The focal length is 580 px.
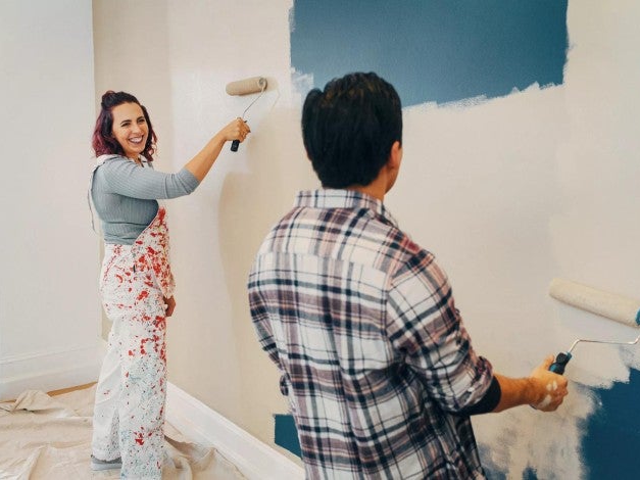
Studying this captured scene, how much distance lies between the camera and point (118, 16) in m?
2.66

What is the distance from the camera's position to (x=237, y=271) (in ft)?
6.64

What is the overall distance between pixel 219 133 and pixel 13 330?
5.67ft

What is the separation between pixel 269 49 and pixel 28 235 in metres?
1.75

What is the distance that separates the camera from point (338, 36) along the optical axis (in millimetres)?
1509

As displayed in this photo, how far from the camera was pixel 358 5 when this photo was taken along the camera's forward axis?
1446 mm

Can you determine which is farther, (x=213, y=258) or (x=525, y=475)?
(x=213, y=258)

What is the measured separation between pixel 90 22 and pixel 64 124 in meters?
0.53

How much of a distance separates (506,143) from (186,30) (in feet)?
4.70

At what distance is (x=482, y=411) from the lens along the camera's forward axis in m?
0.85

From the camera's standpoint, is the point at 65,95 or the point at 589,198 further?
the point at 65,95

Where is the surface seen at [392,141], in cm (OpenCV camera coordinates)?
(10, -14, 84)

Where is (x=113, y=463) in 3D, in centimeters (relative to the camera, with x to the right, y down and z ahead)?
(-75, 81, 212)

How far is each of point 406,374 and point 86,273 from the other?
2.56 metres

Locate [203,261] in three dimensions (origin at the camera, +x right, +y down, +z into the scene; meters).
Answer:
(-0.44, 0.08, 2.22)

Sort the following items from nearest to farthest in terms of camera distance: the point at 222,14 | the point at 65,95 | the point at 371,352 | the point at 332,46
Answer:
1. the point at 371,352
2. the point at 332,46
3. the point at 222,14
4. the point at 65,95

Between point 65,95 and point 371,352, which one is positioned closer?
point 371,352

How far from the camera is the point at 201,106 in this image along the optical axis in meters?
2.11

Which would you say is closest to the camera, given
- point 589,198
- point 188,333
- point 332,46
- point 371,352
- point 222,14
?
point 371,352

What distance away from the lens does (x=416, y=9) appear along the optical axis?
1.30 meters

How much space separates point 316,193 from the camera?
874mm

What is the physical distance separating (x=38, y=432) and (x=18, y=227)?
0.97 m

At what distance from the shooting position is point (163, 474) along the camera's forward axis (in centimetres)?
206
